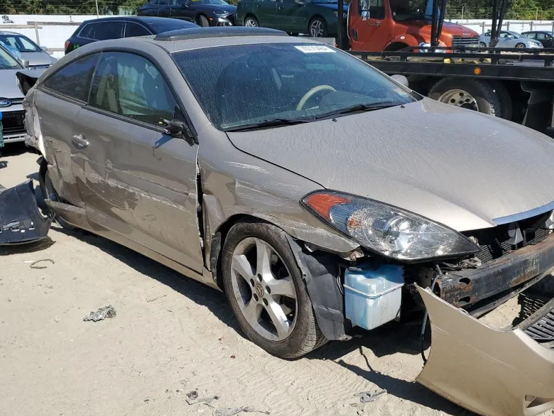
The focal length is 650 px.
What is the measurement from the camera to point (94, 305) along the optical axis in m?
4.33

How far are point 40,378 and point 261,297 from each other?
1.24 meters

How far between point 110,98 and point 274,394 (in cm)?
240

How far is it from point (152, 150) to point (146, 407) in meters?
1.53

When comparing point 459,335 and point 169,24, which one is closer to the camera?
point 459,335

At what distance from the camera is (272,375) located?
336cm

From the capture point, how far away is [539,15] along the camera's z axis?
56.5 m

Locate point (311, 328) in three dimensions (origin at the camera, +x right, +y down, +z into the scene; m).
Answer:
(0.17, 0.58, 3.15)

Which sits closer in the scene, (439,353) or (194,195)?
(439,353)

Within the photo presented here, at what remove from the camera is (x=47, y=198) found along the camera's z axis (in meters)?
5.56

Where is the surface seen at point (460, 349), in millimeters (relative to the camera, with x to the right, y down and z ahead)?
(760, 584, 2654)

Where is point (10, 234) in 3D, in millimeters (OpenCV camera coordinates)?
(-2095, 208, 5281)

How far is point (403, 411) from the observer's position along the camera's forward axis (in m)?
3.00

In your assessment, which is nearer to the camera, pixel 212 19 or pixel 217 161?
pixel 217 161

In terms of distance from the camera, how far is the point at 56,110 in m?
5.02

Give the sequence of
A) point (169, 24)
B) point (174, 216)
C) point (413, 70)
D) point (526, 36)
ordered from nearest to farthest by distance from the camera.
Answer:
point (174, 216), point (413, 70), point (169, 24), point (526, 36)

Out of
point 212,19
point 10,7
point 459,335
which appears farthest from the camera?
point 10,7

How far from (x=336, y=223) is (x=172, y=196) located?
1288 millimetres

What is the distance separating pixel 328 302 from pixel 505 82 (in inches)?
237

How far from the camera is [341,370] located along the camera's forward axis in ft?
11.1

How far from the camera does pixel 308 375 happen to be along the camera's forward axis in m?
3.35

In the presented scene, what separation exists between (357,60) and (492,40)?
8084 mm

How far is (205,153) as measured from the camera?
359cm
